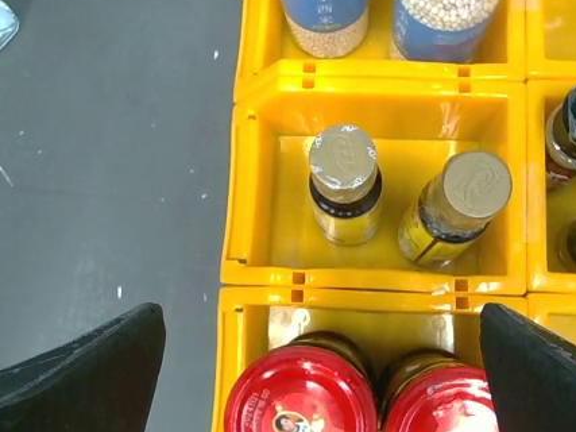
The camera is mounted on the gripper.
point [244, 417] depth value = 0.22 m
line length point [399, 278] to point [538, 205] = 0.09 m
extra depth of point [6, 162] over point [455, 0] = 0.15 m
